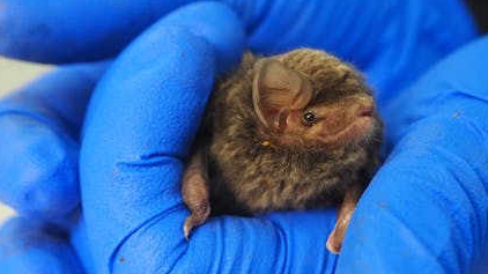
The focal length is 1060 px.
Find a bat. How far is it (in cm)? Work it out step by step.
Location: (283, 141)
Opposite edges: (182, 190), (374, 100)
Span in pixels = sqrt((374 - 182)^2 + (190 - 100)^2) = 212 px
Actual span ≈ 4.0 cm
Depth = focal length * actual span / span in pixels = 1060 * 4.0 / 212 = 20.0 cm
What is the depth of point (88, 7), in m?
0.21
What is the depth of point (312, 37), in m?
0.25
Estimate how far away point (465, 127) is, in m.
0.20
